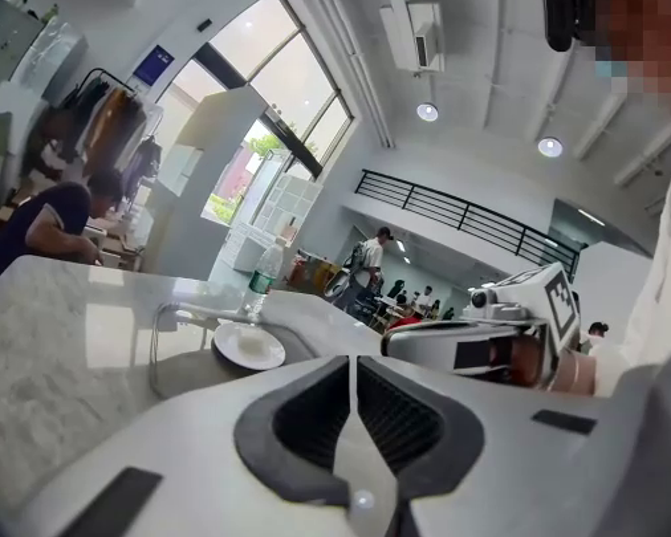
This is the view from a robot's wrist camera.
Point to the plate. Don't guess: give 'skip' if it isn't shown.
(249, 349)
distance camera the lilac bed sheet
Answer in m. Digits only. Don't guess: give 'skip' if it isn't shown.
skip
